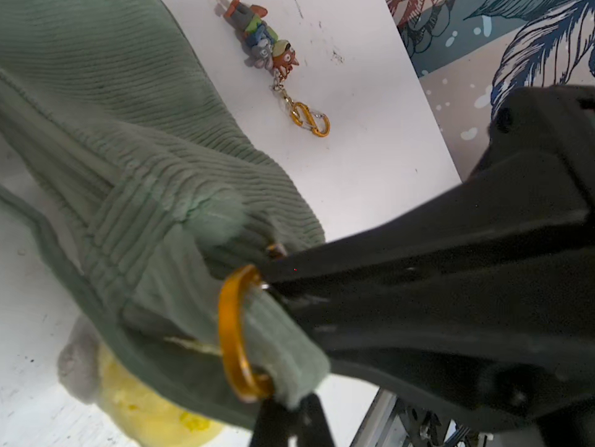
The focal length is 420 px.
Under the rule 'ignore the small figurine keychain at (x=263, y=41) unless it is the nearer of it and the orange carabiner at (x=236, y=334) to the lens', is the small figurine keychain at (x=263, y=41) ignored?
Answer: Yes.
Treating the picture as a map oriented with south at the top, which is further south: the small figurine keychain at (x=263, y=41) or the orange carabiner at (x=236, y=334)?
Answer: The small figurine keychain.
